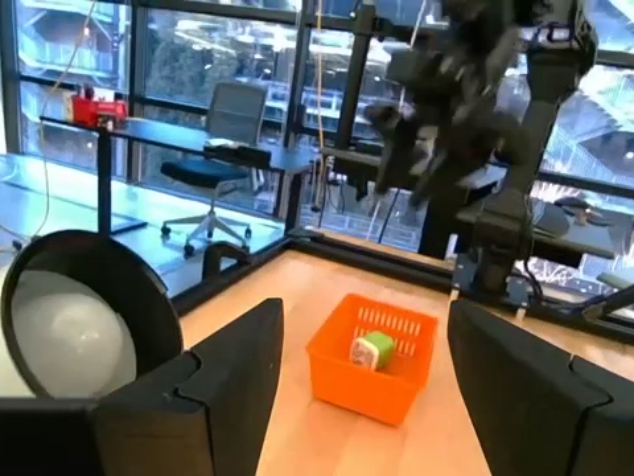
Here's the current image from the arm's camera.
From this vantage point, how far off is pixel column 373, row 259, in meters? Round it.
Somewhere near 0.80 m.
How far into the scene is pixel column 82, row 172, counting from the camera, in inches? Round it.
155 in from the camera.
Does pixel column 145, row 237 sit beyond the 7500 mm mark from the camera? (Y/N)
N
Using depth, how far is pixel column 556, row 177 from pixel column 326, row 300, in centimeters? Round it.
I get 305 cm.
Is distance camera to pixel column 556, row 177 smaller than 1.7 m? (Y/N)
N
